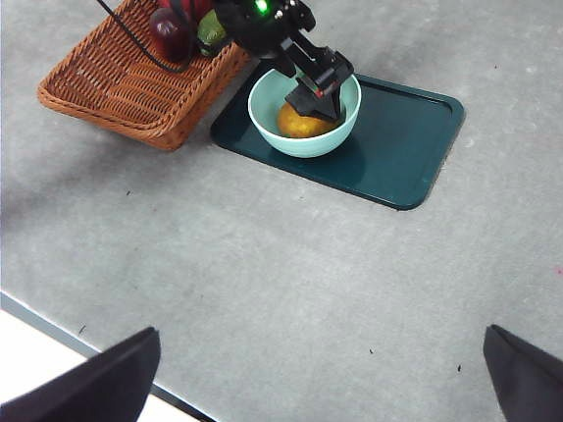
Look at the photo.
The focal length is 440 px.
1. how much sideways and how much vertical for the gripper to target the mint-teal bowl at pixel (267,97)
A rough figure will do.
left 6 centimeters and up 4 centimeters
2. 70 centimeters forward along the gripper axis — would that still leave it short of the mint-teal bowl? (Y/N)
N
